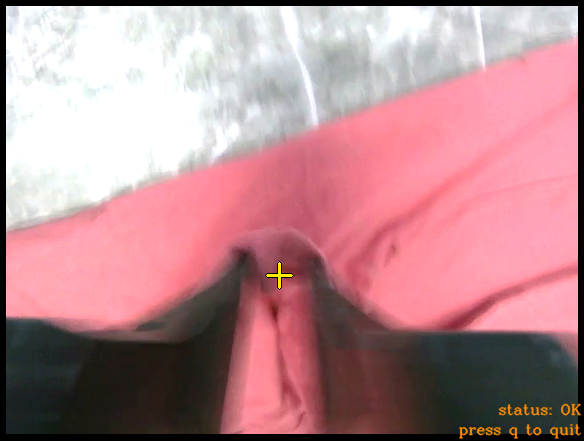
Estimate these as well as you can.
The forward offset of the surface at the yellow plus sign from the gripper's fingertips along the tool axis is 27 mm.
